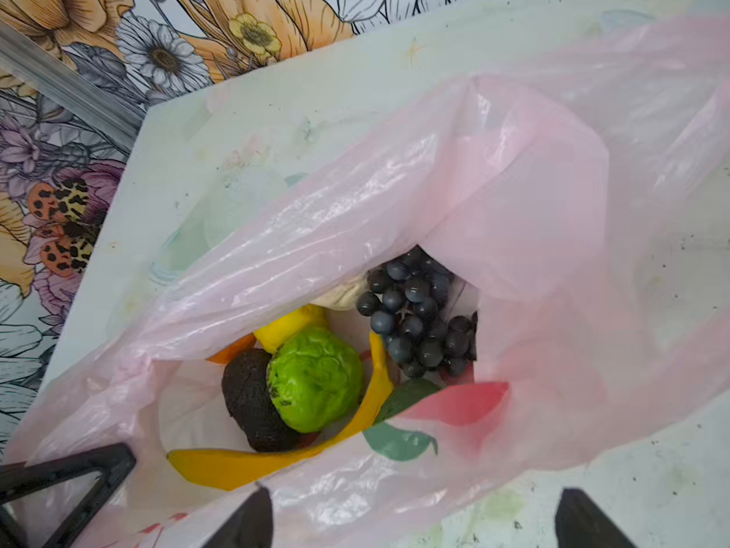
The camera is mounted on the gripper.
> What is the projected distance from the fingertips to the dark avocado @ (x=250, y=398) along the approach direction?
The forward offset of the dark avocado @ (x=250, y=398) from the gripper's fingertips along the approach axis is 17.0 cm.
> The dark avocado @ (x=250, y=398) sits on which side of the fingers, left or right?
For alignment with the dark avocado @ (x=250, y=398), the direction of travel is left.
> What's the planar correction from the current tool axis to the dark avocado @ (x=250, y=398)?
The in-plane displacement from the gripper axis to the dark avocado @ (x=250, y=398) amounts to 13.1 cm to the left and 12.1 cm down.
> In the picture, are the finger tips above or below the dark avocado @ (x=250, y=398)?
The finger tips appear below the dark avocado @ (x=250, y=398) in the picture.
